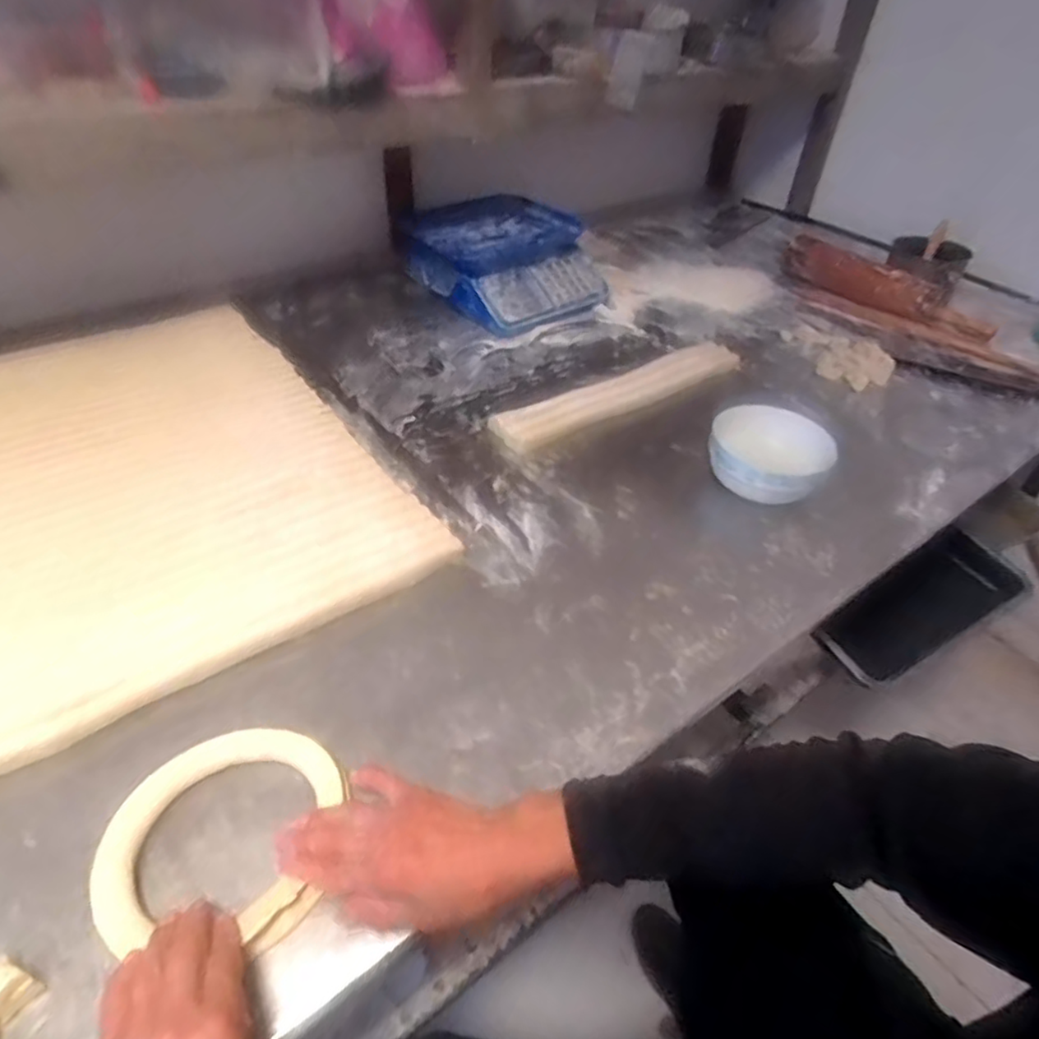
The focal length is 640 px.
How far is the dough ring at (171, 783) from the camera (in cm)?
47.5
